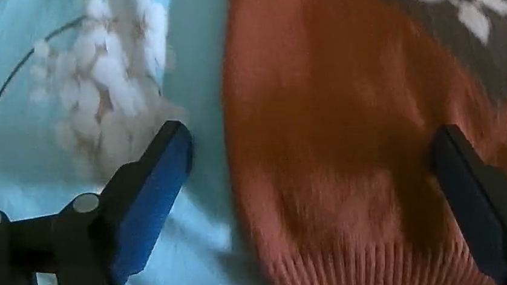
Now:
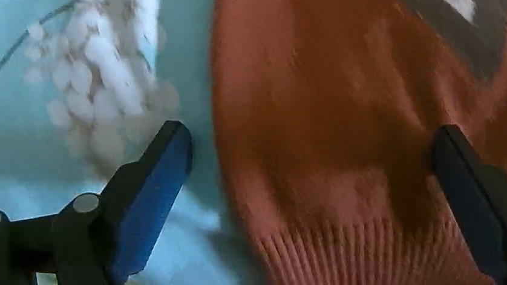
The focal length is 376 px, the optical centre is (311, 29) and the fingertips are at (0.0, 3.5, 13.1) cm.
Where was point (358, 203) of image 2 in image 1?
[370, 227]
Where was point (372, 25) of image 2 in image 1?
[387, 47]
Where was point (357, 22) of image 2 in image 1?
[371, 43]
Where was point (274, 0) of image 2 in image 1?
[286, 18]
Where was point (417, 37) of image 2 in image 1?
[432, 60]
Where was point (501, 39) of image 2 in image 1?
out of view
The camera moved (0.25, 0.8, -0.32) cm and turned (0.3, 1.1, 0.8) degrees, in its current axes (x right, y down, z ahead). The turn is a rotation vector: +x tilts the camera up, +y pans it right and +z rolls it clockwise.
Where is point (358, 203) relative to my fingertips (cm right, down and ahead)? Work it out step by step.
In image 1: (370, 227)
Lens distortion: too large to triangulate
Depth ≈ 10.9 cm
Right of the camera ≈ 1.5 cm
Down from the camera ≈ 5.5 cm
Offset = (right, down, depth) - fingertips = (1.5, 5.5, 10.9) - (0.0, 3.5, 13.1) = (1.5, 2.0, -2.2) cm
Would closing now pinch that exact spot? maybe
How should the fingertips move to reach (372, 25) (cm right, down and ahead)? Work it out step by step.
In image 1: (387, 47)
Lens distortion: small
Without the rotation = (387, 47) rotated by (-0.3, -1.1, -0.8) degrees = (380, 48)
Disparity in y = 48 - 25 = 23 px
Pixels from centre = 48 - 29 = 19 px
Depth = (focal length · move down - pixels from centre · move ahead) / disparity = (376 · 0.8 - 19 · (-0.32)) / 23 = (300.8 - (-6.08)) / 23 = 306.88 / 23 = 13.3 cm
Right of the camera = (x - centre x) · depth / focal length = (372 - 311) · 13.3 / 376 = 2.2 cm
Down from the camera = (y - centre y) · depth / focal length = (25 - 29) · 13.3 / 376 = -0.1 cm
Offset = (right, down, depth) - fingertips = (2.2, -0.1, 13.3) - (0.0, 3.5, 13.1) = (2.2, -3.6, 0.2) cm
Would closing now pinch that exact spot? no
